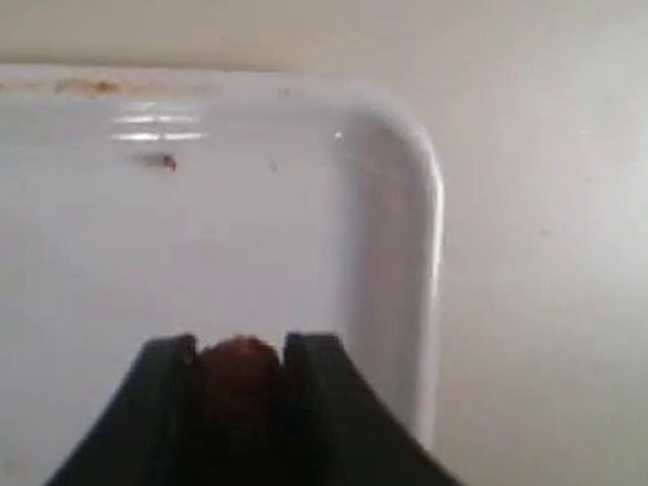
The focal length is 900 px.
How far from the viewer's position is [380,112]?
0.213m

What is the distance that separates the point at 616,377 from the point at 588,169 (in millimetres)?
65

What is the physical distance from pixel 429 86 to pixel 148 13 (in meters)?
0.078

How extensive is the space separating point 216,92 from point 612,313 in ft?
0.485

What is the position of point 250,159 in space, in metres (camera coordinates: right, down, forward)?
(-0.016, -0.019, 0.201)

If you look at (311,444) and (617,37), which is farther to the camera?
(617,37)

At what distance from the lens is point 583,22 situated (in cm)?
25.3

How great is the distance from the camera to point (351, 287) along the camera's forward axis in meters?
0.222

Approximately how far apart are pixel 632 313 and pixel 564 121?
0.065 m

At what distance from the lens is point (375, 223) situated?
0.221 m

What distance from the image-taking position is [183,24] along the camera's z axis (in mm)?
189

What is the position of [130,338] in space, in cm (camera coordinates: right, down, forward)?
(-4.1, 2.1, 19.2)

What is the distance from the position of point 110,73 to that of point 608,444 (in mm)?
192

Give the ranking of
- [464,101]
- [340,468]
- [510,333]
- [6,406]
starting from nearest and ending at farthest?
[340,468] < [6,406] < [464,101] < [510,333]

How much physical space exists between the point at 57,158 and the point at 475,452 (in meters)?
0.144

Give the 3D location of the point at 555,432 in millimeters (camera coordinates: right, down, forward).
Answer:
(65, 53, 273)

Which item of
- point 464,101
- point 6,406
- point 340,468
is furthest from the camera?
point 464,101

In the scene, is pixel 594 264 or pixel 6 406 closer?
pixel 6 406

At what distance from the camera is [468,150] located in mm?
238

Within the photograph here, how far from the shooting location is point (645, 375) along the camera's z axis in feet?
0.954

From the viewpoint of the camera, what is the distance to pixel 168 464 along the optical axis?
0.087 m

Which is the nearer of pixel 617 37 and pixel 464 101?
pixel 464 101

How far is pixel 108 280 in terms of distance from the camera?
0.187 metres
